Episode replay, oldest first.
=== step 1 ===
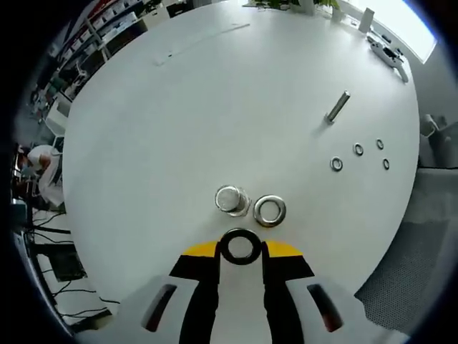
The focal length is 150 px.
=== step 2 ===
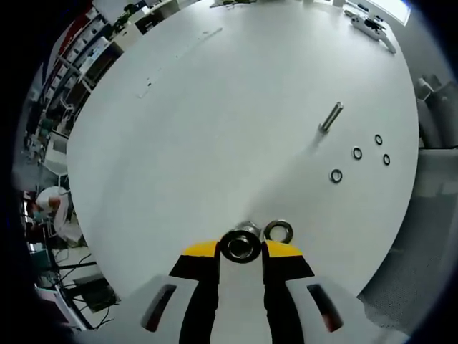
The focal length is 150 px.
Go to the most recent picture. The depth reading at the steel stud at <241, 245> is 4.5 inches.
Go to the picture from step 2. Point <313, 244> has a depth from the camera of 6.6 inches.
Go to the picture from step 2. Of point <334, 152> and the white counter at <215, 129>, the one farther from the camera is the white counter at <215, 129>.
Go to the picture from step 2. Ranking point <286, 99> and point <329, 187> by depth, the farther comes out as point <286, 99>.
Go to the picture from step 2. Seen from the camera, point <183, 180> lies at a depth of 8.3 inches.
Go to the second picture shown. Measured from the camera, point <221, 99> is 8.8 inches away.
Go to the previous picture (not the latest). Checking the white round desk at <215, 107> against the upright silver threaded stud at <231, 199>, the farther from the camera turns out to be the white round desk.
